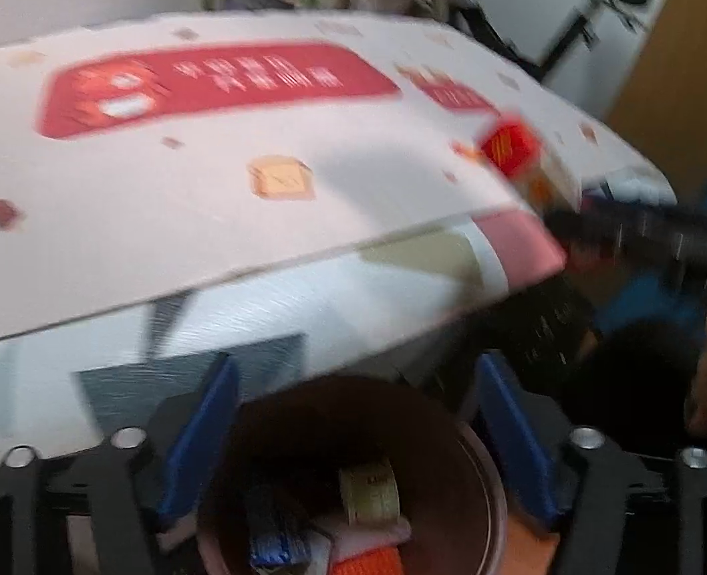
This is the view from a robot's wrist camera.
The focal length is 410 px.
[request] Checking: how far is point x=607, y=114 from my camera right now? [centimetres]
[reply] about 76.3 cm
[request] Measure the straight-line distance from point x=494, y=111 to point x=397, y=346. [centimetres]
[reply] about 35.9 cm
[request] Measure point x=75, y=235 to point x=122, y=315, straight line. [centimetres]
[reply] about 6.9 cm
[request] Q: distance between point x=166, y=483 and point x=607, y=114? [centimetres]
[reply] about 103.2 cm
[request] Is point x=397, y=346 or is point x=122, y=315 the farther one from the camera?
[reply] point x=397, y=346
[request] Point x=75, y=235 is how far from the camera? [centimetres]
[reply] about 20.6 cm
